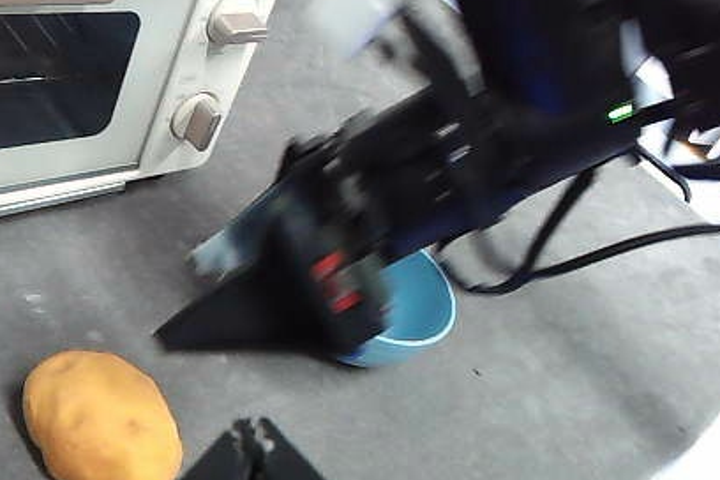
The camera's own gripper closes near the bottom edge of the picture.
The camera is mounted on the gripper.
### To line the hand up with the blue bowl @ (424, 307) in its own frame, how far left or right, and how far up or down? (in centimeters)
right by 11.9 / down by 13.9

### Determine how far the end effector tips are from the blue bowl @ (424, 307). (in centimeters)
44.8

